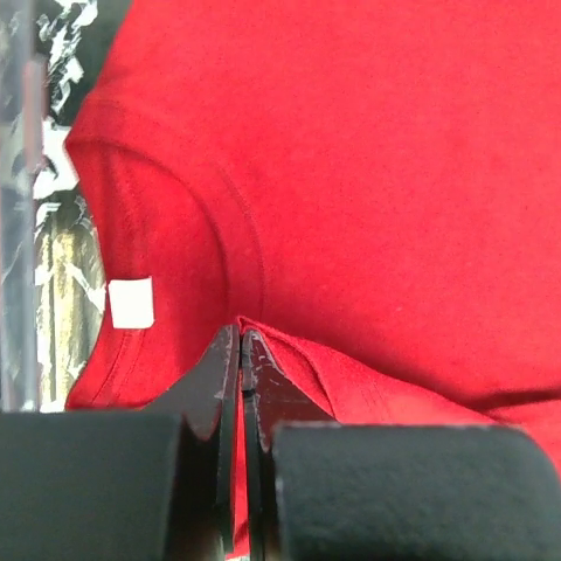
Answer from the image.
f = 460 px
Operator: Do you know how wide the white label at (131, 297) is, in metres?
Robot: 0.022 m
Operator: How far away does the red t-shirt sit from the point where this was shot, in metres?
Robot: 0.268 m
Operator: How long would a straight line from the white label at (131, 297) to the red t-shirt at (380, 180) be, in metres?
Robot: 0.158 m
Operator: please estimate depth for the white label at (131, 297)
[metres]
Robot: 0.240 m
